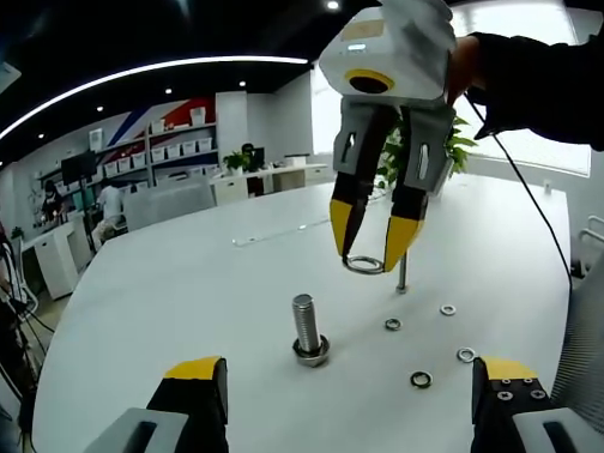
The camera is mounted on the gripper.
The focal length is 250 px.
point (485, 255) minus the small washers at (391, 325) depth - 120 millimetres
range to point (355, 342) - 232 millimetres
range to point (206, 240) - 638 millimetres
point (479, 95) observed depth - 188 millimetres
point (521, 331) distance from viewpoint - 181 millimetres
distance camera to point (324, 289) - 342 millimetres
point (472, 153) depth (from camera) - 2020 millimetres
